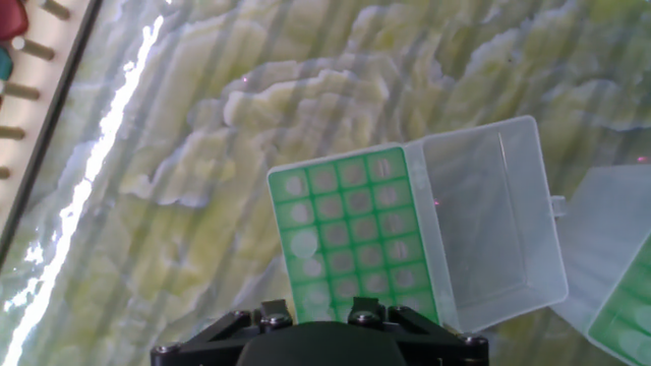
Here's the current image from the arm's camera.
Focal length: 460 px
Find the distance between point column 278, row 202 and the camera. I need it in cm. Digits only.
27.5

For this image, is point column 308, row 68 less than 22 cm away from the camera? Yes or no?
no

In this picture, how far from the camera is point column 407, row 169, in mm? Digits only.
273

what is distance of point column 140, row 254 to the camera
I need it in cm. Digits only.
42.0

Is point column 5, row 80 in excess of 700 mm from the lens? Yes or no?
no

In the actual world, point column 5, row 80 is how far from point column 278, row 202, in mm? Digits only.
270

